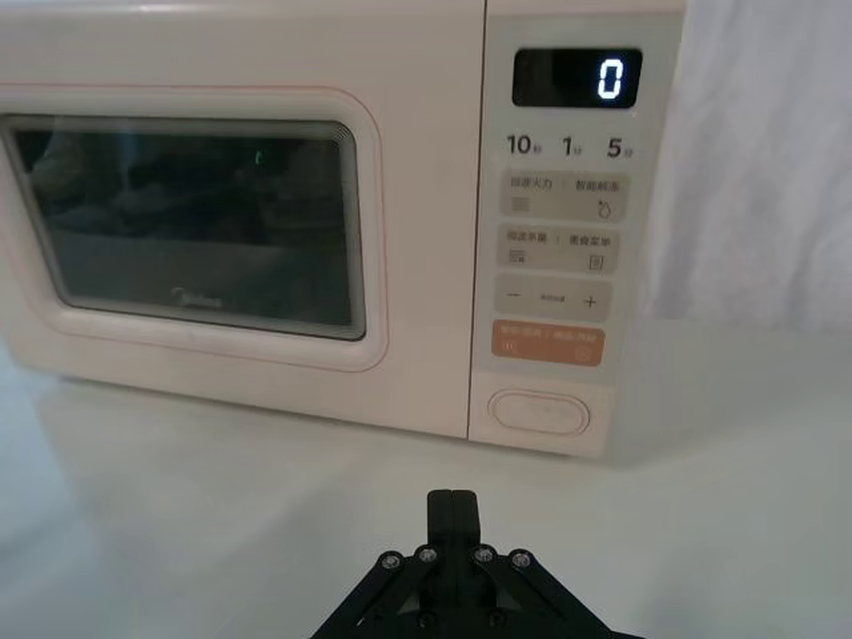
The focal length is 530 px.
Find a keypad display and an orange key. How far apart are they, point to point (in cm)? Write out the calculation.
Keypad display: pixel (578, 77), depth ≈ 22.0 cm
Orange key: pixel (547, 342), depth ≈ 27.8 cm
Offset in the image plane ≈ 11.4 cm
Depth offset = 27.8 − 22.0 = 5.8 cm
Total distance = √(offset in the image plane² + depth offset²) = √(11.4² + 5.8²) = 12.8 cm
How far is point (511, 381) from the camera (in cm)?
29.4
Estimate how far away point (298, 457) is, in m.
0.327
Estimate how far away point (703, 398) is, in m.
0.382
